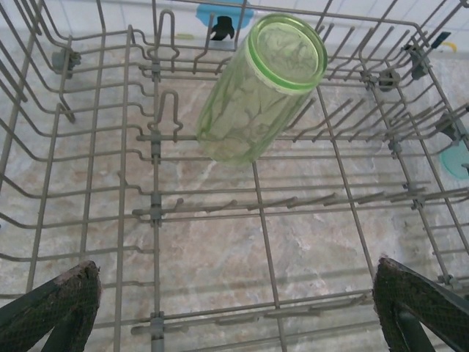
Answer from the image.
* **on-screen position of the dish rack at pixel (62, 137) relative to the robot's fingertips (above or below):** Above.
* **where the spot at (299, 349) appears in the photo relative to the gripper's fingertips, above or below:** Below.
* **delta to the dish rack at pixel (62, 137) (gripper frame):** Left: 20.5 cm, down: 4.0 cm, forward: 25.0 cm.
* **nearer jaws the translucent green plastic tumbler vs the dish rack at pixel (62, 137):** The translucent green plastic tumbler.
